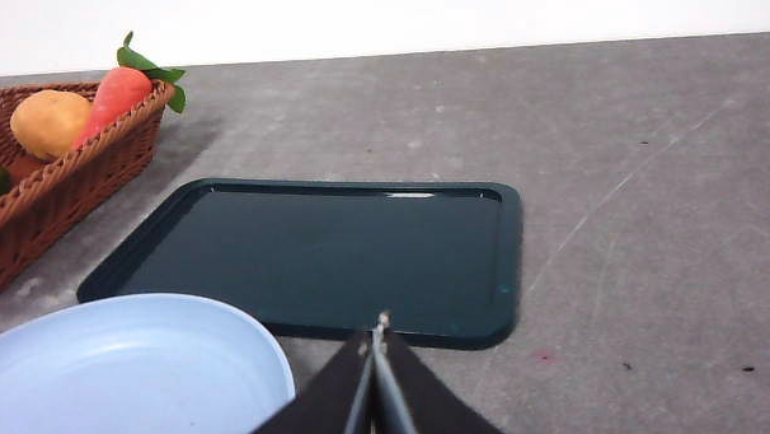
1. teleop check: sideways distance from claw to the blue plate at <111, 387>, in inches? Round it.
5 left
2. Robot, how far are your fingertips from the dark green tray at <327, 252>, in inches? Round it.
10
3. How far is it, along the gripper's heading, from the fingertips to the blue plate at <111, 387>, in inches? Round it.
6
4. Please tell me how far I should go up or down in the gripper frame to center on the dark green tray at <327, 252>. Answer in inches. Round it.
3 down
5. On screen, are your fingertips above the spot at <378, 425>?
yes
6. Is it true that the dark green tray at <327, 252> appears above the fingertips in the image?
yes
